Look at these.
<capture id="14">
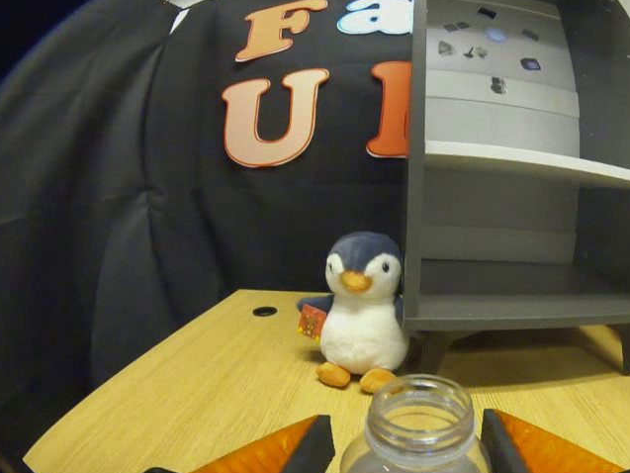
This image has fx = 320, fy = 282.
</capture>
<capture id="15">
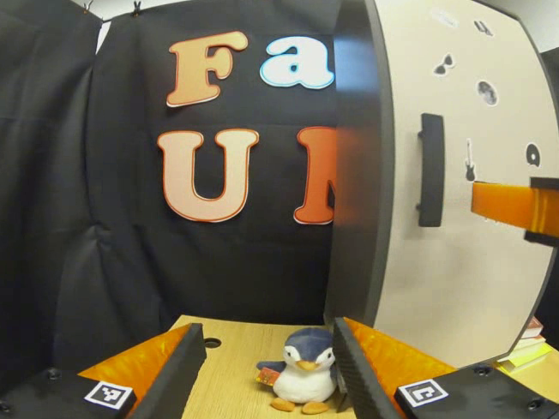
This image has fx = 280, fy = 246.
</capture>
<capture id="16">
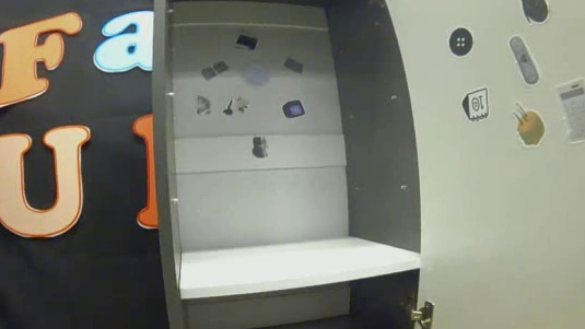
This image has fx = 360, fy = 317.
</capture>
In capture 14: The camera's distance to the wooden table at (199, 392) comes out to 38.2 cm.
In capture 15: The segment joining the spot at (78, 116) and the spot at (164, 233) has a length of 56.3 cm.
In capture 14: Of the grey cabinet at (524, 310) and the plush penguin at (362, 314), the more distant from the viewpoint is the plush penguin.
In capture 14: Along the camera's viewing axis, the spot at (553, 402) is 26.2 cm out.
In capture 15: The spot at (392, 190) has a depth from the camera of 31.5 cm.
